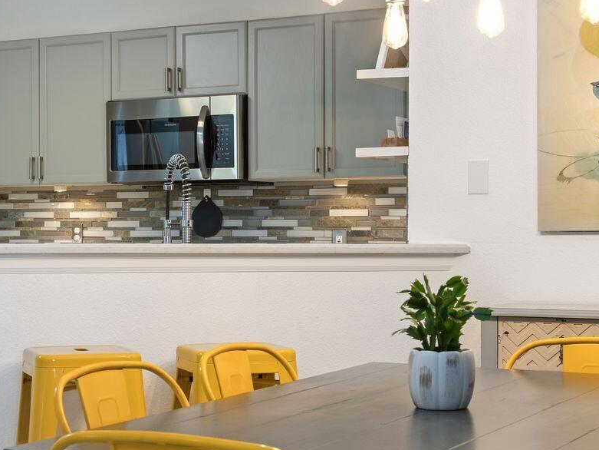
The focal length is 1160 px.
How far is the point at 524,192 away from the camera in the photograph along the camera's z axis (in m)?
4.07

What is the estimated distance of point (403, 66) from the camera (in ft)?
14.8

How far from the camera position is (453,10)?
165 inches

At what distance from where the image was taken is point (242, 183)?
6.35 metres

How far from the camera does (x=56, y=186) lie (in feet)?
21.4

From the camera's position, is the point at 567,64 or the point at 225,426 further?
the point at 567,64

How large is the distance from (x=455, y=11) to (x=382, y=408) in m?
2.21

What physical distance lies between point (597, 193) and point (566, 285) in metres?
0.33

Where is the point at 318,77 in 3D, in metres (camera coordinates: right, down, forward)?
(0.09, -0.73, 5.81)

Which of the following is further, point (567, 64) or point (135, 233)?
point (135, 233)

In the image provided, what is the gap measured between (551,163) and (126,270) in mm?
1487

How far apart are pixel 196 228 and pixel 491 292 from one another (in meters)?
2.59

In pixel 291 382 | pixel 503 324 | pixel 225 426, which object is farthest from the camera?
pixel 503 324

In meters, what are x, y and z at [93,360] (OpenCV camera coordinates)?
(-0.58, 0.38, 3.24)

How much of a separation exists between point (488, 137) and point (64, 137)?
2.97m

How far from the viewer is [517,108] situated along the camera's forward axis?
4.08 m

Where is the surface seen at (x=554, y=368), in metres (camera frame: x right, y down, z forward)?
(0.77, 0.44, 3.55)

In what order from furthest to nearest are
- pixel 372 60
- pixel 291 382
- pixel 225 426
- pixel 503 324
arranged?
pixel 372 60 > pixel 503 324 > pixel 291 382 > pixel 225 426

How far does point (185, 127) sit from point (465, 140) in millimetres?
2213

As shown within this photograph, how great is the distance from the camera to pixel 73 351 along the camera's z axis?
11.0 feet

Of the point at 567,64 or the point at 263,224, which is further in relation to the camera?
the point at 263,224

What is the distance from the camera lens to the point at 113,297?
3.70 meters

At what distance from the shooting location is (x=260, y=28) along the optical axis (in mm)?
5962
